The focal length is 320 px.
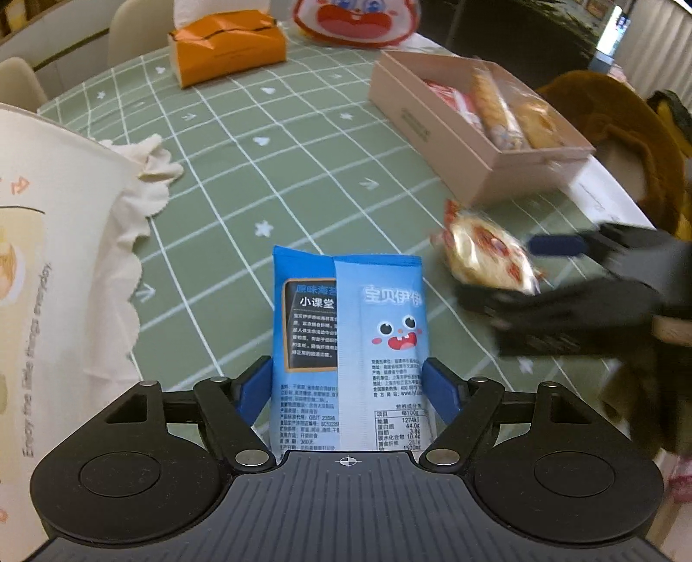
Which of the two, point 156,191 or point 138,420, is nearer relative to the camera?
point 138,420

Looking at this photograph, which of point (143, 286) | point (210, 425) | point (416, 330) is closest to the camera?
point (210, 425)

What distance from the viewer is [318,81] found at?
35.2 cm

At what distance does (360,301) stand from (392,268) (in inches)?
1.11

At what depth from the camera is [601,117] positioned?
20.11 inches

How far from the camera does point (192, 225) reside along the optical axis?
0.742 ft

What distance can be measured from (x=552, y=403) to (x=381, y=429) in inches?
3.13

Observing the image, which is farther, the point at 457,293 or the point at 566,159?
the point at 566,159

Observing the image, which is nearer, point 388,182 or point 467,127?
point 467,127

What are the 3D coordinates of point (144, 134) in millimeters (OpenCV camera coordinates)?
(-218, -163, 272)

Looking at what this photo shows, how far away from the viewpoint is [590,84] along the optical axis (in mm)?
499

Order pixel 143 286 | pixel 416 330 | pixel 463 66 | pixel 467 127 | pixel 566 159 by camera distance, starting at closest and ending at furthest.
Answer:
pixel 416 330 < pixel 143 286 < pixel 467 127 < pixel 566 159 < pixel 463 66

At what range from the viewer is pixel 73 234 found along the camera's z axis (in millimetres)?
161

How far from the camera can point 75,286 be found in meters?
0.16

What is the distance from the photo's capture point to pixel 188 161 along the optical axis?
0.26 meters

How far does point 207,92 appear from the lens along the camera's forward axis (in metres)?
0.32

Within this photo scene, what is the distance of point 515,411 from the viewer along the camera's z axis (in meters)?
0.08

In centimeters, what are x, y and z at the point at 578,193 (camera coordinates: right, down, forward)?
(29.7, -11.7, 32.3)

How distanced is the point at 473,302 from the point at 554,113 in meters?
0.31

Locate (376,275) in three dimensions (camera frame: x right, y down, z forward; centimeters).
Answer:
(1.6, -0.5, 17.0)

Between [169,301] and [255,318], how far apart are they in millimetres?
63

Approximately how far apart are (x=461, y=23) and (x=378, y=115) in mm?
2202

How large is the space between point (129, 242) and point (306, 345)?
0.553 ft
